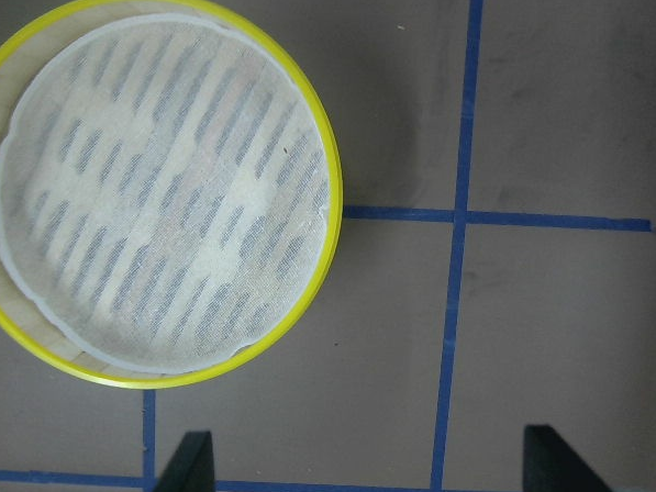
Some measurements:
The z-distance from the camera to the spot at pixel [401, 129] is 39.1 cm.
The camera sees the spot at pixel [309, 365] at a depth of 41.9 cm.
Relative to the spot at pixel [557, 476], the spot at pixel [332, 365] is further back by 29.6 cm.
Between the spot at pixel [606, 161] and the spot at pixel [166, 157], the more distant from the lens is the spot at pixel [606, 161].
The distance between the camera and the spot at pixel [647, 56] comes out to 38.3 cm.
Measured in 3D, the distance from the spot at pixel [557, 476] to the spot at pixel [401, 129] is 30.6 cm.
